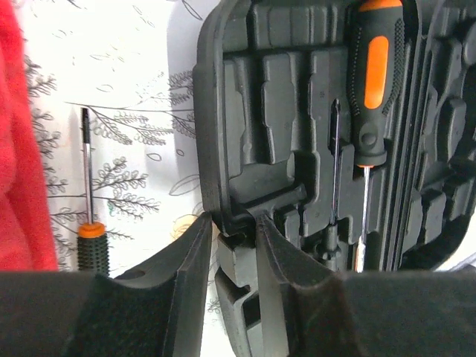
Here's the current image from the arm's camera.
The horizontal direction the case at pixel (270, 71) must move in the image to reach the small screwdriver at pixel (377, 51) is right.
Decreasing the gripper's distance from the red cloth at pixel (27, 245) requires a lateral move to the left.
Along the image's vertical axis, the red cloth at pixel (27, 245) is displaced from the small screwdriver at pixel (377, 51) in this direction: down.
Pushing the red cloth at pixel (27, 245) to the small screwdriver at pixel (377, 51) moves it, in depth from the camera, farther
